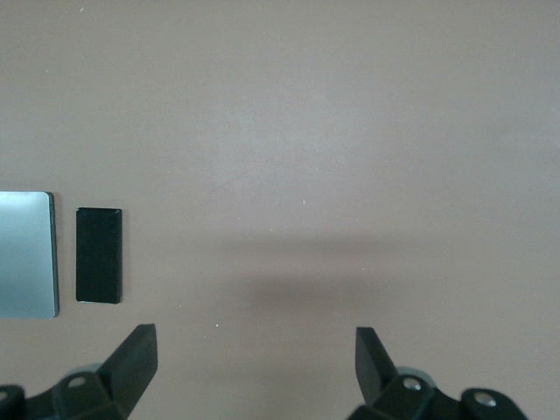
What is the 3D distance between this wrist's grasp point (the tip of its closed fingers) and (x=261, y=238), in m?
0.383

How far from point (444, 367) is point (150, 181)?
57.0 centimetres

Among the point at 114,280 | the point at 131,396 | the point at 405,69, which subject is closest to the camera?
the point at 131,396

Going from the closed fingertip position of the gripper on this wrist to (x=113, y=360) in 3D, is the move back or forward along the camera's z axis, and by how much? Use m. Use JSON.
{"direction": "back", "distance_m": 0.045}

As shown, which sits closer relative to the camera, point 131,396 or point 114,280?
point 131,396

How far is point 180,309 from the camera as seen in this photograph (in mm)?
560

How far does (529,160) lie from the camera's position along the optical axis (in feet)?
1.724

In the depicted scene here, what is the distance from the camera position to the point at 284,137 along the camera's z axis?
0.532 m

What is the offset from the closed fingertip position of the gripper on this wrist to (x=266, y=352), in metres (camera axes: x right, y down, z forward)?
(-0.015, 0.175, 0.398)

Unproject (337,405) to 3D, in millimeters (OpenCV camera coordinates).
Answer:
(93, 327, 566)

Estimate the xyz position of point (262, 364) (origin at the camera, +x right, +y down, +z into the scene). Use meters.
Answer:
(-0.032, 0.256, 0.563)

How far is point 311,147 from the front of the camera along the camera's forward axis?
0.532 m

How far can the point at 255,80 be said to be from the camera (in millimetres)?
526

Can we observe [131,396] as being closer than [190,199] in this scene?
Yes

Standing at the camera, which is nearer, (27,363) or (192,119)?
(192,119)

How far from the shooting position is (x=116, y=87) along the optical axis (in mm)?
532

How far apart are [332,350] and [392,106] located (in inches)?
15.93

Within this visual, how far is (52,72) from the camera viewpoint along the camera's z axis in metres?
0.533

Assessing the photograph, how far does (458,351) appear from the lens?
55.3 cm

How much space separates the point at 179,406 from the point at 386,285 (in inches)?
15.94

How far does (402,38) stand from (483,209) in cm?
29.5

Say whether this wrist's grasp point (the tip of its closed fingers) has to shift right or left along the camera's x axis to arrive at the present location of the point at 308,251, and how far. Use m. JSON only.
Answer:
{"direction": "right", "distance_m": 0.053}

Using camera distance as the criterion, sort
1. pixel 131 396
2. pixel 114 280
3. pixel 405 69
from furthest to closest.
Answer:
pixel 114 280, pixel 405 69, pixel 131 396

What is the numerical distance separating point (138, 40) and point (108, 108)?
0.380ft

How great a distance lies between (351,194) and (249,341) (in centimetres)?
29.3

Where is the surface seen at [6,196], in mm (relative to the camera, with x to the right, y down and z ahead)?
(-447, -24, 543)

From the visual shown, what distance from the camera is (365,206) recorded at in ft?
1.764
